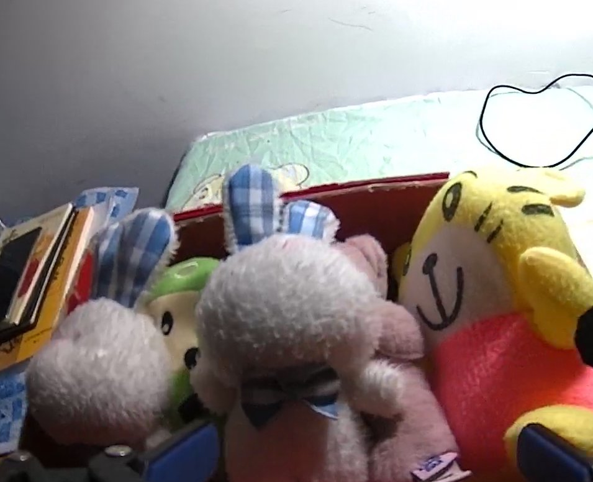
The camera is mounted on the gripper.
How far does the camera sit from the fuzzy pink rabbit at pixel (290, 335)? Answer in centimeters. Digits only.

16.6

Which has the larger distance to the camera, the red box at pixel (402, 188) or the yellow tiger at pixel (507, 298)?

red box

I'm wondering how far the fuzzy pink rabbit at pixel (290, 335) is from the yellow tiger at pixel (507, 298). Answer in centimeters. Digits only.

9.3

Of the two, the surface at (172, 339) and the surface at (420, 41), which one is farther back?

surface at (420, 41)

